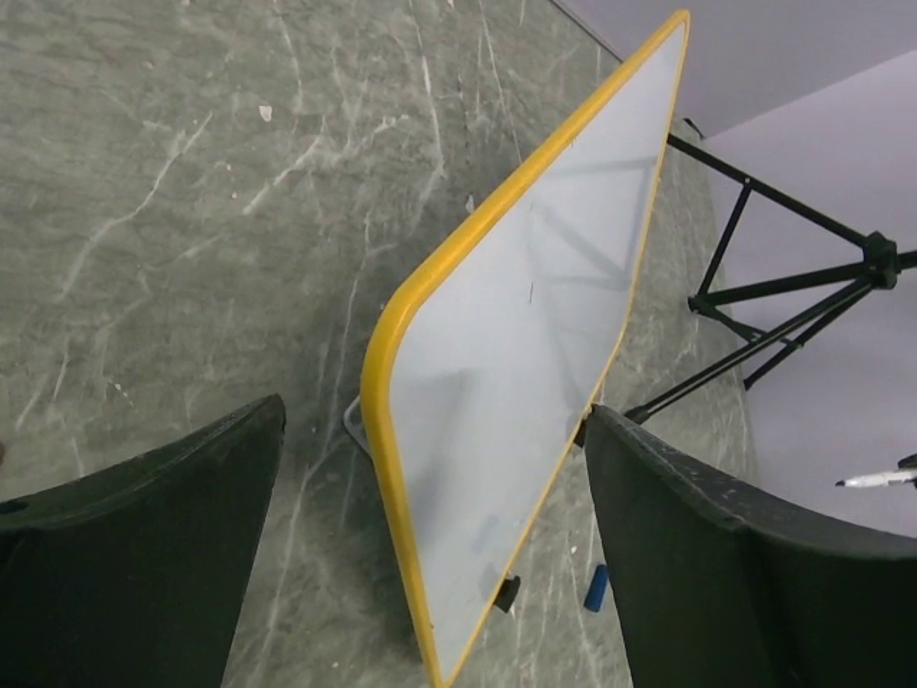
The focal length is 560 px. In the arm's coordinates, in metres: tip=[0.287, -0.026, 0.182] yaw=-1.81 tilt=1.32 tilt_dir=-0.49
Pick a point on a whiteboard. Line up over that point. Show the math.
Whiteboard: pixel (492, 350)
Where the gripper would land: (408, 419)
Gap right in the image ≈ 0.047 m
Gap up in the image ≈ 0.034 m
Image right, in the arm's axes = (cos(yaw), sin(yaw)) = (cos(-1.81), sin(-1.81)) = (-0.237, -0.972)
Image up, in the arm's axes = (-sin(yaw), cos(yaw)) = (0.972, -0.237)
Move = gap right × image right + gap up × image up = 0.047 × (-0.237, -0.972) + 0.034 × (0.972, -0.237) = (0.022, -0.054) m
New position = tip + move = (0.287, -0.026) + (0.022, -0.054) = (0.309, -0.080) m
Distance to move = √(0.022² + (-0.054)²) = 0.058 m
Lined up before moving (within 0.02 m)? 0.058 ≥ 0.02, so no
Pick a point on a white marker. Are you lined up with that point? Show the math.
White marker: pixel (896, 476)
Where the gripper would land: (408, 419)
Gap right in the image ≈ 0.387 m
Gap up in the image ≈ 0.012 m, ignoring height (the point only appears below the landing spot because of the viewpoint)
Image right, in the arm's axes = (cos(yaw), sin(yaw)) = (cos(-1.81), sin(-1.81)) = (-0.237, -0.972)
Image up, in the arm's axes = (-sin(yaw), cos(yaw)) = (0.972, -0.237)
Move = gap right × image right + gap up × image up = 0.387 × (-0.237, -0.972) + 0.012 × (0.972, -0.237) = (-0.080, -0.379) m
New position = tip + move = (0.287, -0.026) + (-0.080, -0.379) = (0.207, -0.405) m
Distance to move = √((-0.080)² + (-0.379)²) = 0.387 m
Lined up (within 0.02 m)? 0.387 ≥ 0.02, so no
